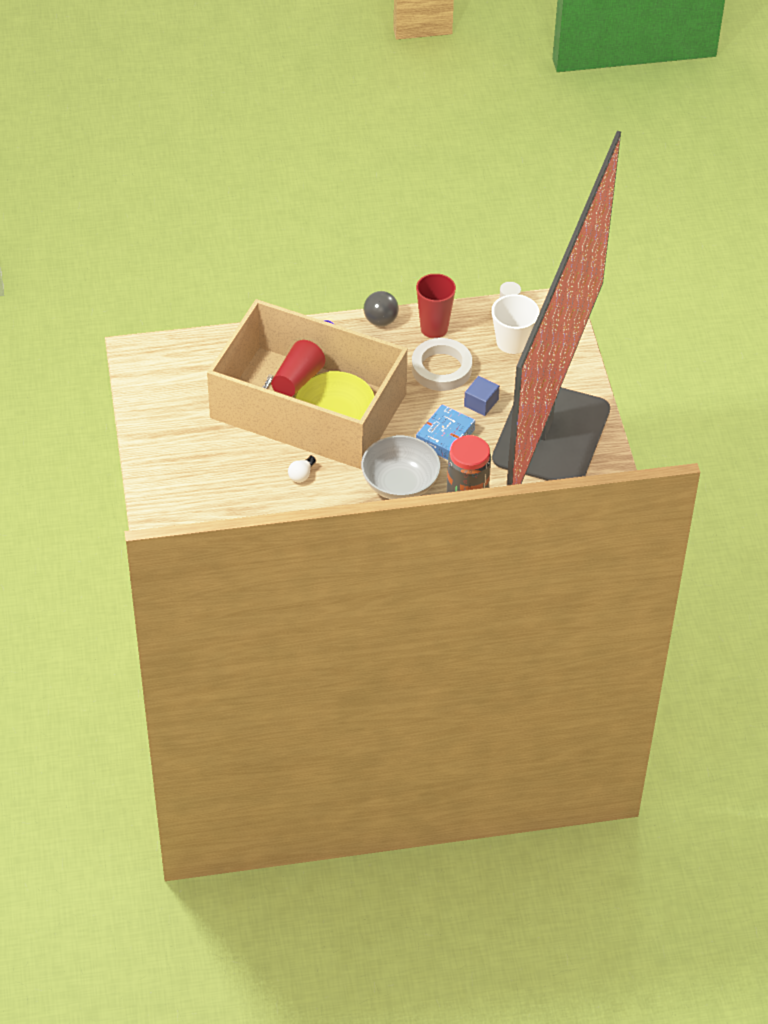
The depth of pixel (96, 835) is 4.5 m.
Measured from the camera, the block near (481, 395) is 4.2 m away.
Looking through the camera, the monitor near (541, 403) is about 4.0 m away.
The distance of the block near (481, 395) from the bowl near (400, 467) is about 0.2 m.
